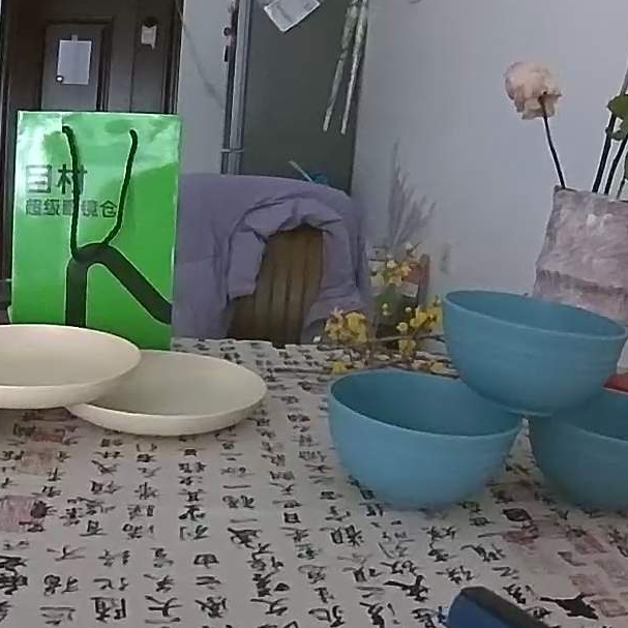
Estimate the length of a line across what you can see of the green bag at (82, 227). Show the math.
Real size ≈ 18.0 cm
Opposite edges: (14, 224), (175, 232)
Size in the image = √((175 − 14)² + (232 − 224)²) = 161 px
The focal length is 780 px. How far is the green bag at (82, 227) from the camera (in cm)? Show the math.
Distance = focal length × real size ÷ size in the image = 780 × 18.0 ÷ 161 = 87.2 cm
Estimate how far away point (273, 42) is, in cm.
330.3
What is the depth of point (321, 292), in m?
1.55
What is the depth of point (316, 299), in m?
1.55
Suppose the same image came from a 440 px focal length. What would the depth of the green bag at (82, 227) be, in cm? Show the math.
Distance = focal length × real size ÷ size in the image = 440 × 18.0 ÷ 161 = 49.2 cm
